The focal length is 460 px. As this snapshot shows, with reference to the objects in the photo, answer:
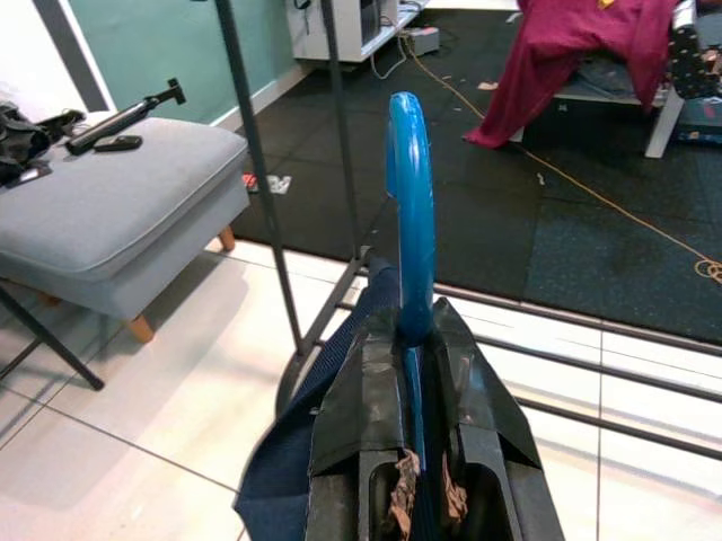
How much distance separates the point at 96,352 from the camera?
3.522 feet

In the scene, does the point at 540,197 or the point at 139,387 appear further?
the point at 540,197

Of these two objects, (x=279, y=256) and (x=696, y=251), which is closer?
(x=279, y=256)

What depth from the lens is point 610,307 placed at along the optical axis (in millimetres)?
1055

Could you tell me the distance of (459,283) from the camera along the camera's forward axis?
3.768ft

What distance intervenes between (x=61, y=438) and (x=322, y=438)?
109.2 centimetres

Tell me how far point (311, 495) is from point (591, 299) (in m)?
1.155

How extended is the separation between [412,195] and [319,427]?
0.130 feet

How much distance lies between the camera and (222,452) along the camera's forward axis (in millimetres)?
874

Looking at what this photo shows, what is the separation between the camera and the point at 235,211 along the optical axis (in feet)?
3.883

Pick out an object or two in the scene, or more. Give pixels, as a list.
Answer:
- blue hanger [410,214]

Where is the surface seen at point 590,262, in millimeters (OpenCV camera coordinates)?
(588, -6, 1168)

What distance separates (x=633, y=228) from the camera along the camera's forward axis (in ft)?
4.119

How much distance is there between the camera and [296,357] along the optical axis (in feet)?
2.811

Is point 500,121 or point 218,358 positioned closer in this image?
point 218,358

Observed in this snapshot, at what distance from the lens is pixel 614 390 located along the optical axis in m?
0.901

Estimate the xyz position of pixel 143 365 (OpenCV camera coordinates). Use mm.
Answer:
(-498, 231, 1037)

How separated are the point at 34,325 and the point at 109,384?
0.211 m
